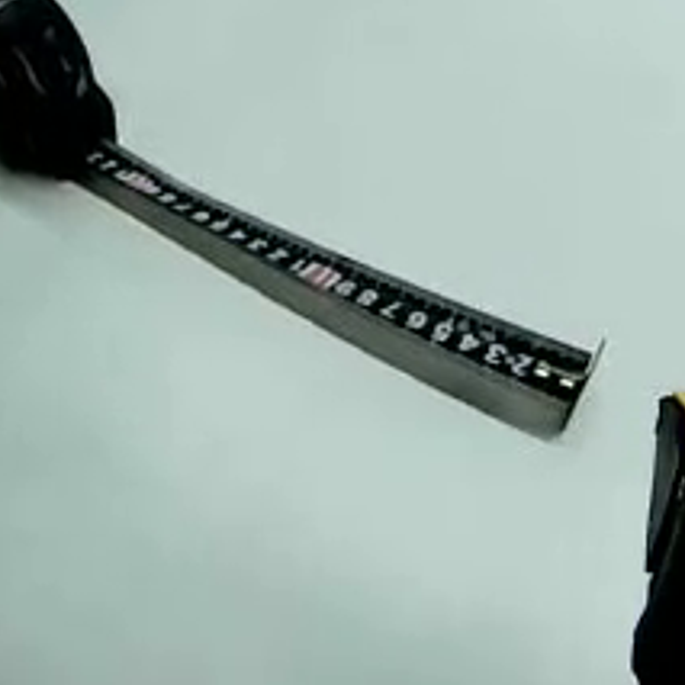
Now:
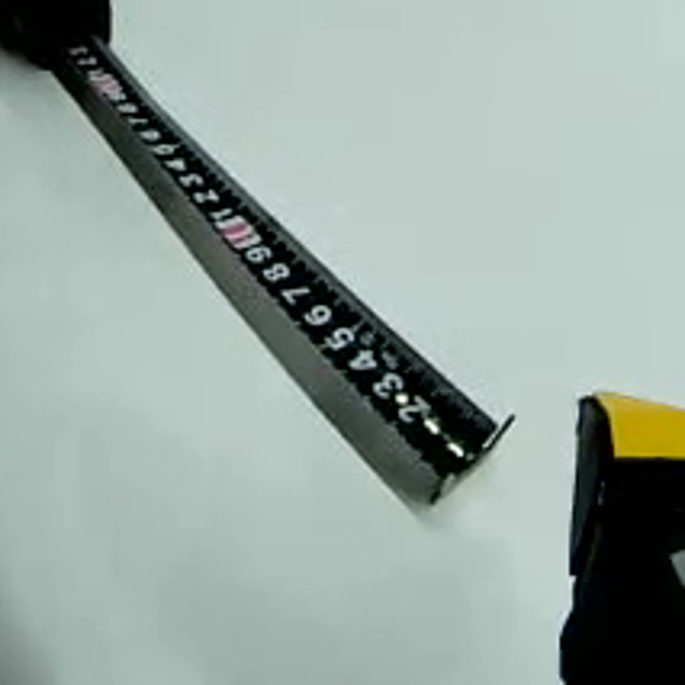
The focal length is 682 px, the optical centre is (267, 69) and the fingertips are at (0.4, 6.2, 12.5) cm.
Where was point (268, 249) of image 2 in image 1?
[351, 281]
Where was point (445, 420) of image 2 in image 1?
[550, 363]
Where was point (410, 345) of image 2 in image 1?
[498, 318]
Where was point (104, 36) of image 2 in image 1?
[112, 139]
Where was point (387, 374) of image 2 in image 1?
[491, 346]
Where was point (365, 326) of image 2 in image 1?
[457, 316]
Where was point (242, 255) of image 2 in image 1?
[333, 293]
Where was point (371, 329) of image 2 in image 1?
[463, 317]
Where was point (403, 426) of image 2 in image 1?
[522, 378]
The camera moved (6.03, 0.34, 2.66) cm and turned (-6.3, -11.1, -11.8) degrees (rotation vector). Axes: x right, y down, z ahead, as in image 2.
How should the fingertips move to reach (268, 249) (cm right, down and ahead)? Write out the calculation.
Match in image 1: (351, 281)
Lens distortion: small
Without the rotation = (351, 281) rotated by (6.3, 11.1, 11.8) degrees = (446, 234)
Disparity in x = 446 - 268 = 178 px
Pixels from centre = 446 - 267 = 179 px
Depth = (focal length · move right - pixels from centre · move ahead) / disparity = (682 · 6.03 - 179 · 2.66) / 178 = (4112.46 - 476.14) / 178 = 3636.32 / 178 = 20.4 cm
Right of the camera = (x - centre x) · depth / focal length = (268 - 267) · 20.4 / 682 = 0.0 cm
Down from the camera = (y - centre y) · depth / focal length = (249 - 69) · 20.4 / 682 = 5.4 cm
From the fingertips = (right, down, depth) - fingertips = (0.0, 5.4, 20.4) - (0.4, 6.2, 12.5) = (-0.4, -0.8, 7.9) cm
If I closed now, would that point be between the fingertips? no
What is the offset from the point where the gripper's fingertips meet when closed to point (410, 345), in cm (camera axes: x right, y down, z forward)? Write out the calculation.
Match in image 1: (498, 318)
Lens distortion: noticeable, but triangulation still works here
Without the rotation = (498, 318) rotated by (6.3, 11.1, 11.8) degrees = (591, 310)
Disparity in x = 591 - 410 = 181 px
Pixels from centre = 591 - 267 = 324 px
Depth = (focal length · move right - pixels from centre · move ahead) / disparity = (682 · 6.03 - 324 · 2.66) / 181 = (4112.46 - 861.84) / 181 = 3250.62 / 181 = 18.0 cm
Right of the camera ≈ 4.0 cm
Down from the camera ≈ 7.9 cm
From the fingertips = (right, down, depth) - fingertips = (4.0, 7.9, 18.0) - (0.4, 6.2, 12.5) = (3.6, 1.7, 5.5) cm
If I closed now, would that point be between the fingertips? no
